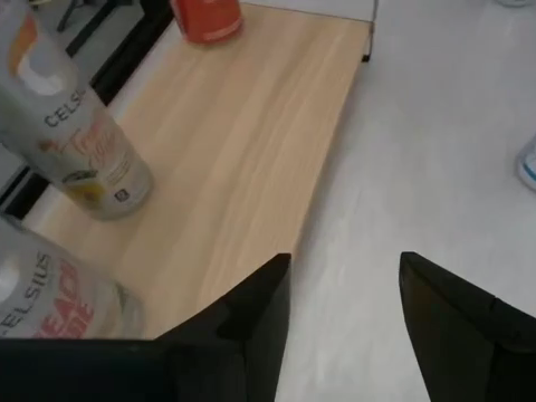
What horizontal direction, left or right, takes the tall can seen at <17, 82> to the red can seen at <210, 20> in this picture?
right

Relative to the photo, should the tall can seen at <17, 82> be pushed down or up so it arrives at the red can seen at <210, 20>?
up

If the robot picked up the light wooden strip, would it need to carry it left or right to reach the tall can seen at <17, 82>?
left

In this wrist-camera image, is the light wooden strip closer to the camera than the tall can seen at <17, 82> or farther from it?
farther

Taking the red can seen at <210, 20> as the starting point, is the light wooden strip up or down in the frame?
down

